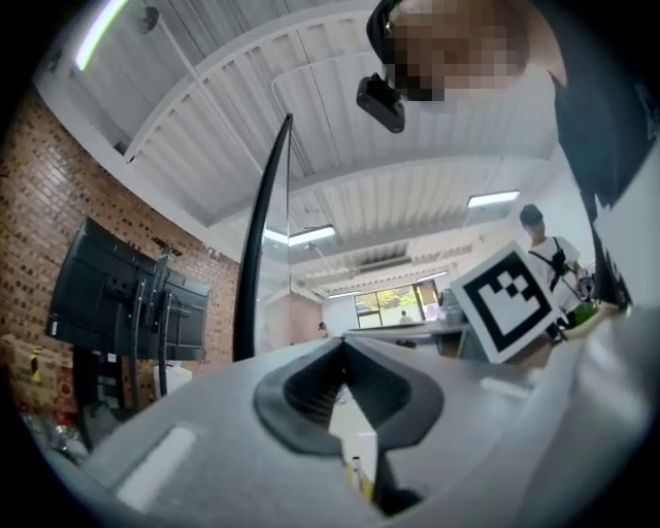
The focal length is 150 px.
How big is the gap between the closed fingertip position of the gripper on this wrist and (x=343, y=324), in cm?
415.5

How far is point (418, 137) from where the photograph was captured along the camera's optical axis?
47.61 inches

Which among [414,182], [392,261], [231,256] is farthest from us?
[392,261]

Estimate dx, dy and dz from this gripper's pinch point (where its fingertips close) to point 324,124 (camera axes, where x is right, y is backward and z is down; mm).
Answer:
(-70, -970, -1257)

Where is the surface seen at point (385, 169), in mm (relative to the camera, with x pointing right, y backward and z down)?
(576, -1479, -1009)

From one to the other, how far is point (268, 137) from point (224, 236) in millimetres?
1651

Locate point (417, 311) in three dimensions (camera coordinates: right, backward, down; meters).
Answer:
(2.178, -3.580, 1.243)

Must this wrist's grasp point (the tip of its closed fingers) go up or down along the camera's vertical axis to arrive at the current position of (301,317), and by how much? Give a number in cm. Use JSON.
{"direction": "down", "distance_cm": 121.3}

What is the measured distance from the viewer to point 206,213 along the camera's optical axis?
5.588 ft

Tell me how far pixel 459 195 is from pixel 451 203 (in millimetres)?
197

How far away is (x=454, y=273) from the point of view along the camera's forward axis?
3487 mm

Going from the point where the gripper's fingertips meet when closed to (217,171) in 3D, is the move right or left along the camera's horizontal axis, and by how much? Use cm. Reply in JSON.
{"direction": "left", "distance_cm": 119.3}

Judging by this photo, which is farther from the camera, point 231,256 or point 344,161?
point 231,256

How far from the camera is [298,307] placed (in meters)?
3.53

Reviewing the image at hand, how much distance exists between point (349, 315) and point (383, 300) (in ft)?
3.17

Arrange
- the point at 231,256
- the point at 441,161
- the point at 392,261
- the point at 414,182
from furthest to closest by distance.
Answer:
the point at 392,261 → the point at 231,256 → the point at 414,182 → the point at 441,161

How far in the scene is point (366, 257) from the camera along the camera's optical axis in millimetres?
3236

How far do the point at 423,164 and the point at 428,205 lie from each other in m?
0.91

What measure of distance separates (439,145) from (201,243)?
3255 millimetres

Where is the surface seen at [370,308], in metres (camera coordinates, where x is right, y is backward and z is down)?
(1.014, -3.874, 1.183)

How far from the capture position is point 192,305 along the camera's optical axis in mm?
1218

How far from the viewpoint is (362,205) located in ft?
6.70

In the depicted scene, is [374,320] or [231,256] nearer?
[231,256]

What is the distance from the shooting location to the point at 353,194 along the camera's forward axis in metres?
1.85

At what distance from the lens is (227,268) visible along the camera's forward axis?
215.7 cm

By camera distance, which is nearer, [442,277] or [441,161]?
[441,161]

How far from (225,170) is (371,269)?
3042 millimetres
